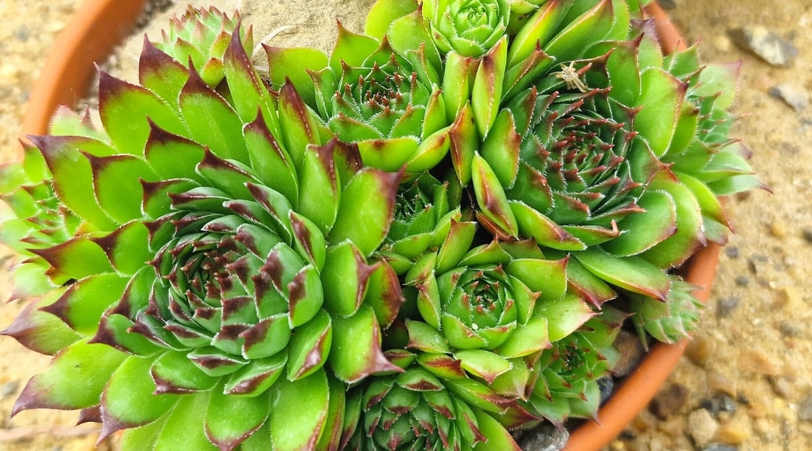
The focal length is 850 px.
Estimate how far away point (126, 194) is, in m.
0.203
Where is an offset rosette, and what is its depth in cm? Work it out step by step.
Pixel: (488, 315)
Edge pixels: (427, 253), (532, 417)
Size in the image = √((532 - 427)² + (417 - 253)²) = 195 px
Actual size ≈ 4.7 cm
Depth = focal length × actual size / size in the image = 850 × 4.7 / 195 = 20.5 cm
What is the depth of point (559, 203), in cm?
21.1
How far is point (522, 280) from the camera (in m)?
0.210
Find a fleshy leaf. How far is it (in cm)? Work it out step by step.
Pixel: (72, 378)
Edge pixels: (11, 411), (121, 352)
Size in the image = √((121 - 11)² + (411 - 352)²) = 125 px
Actual size ≈ 3.0 cm
Depth = focal length × actual size / size in the image = 850 × 3.0 / 125 = 20.4 cm
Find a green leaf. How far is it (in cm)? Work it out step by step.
Pixel: (247, 86)
Edge pixels: (231, 35), (272, 132)
Size in the image = √((272 - 231)² + (132 - 35)²) = 105 px
Actual size ≈ 2.5 cm
Depth = focal length × actual size / size in the image = 850 × 2.5 / 105 = 20.2 cm
